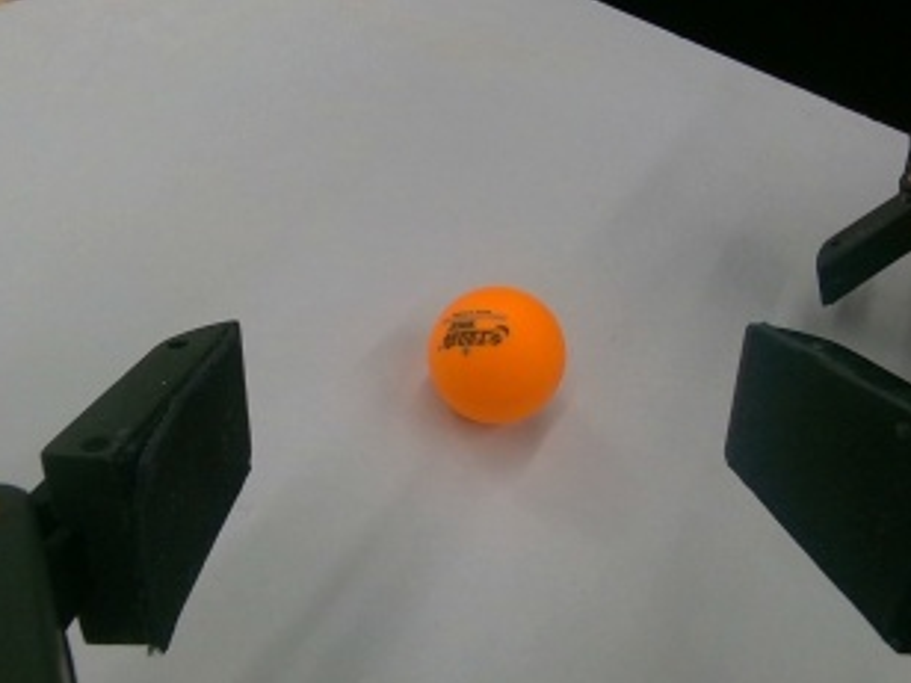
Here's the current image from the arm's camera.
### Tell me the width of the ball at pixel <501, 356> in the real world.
3.9 centimetres.

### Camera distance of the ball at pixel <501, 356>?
17.1 centimetres.

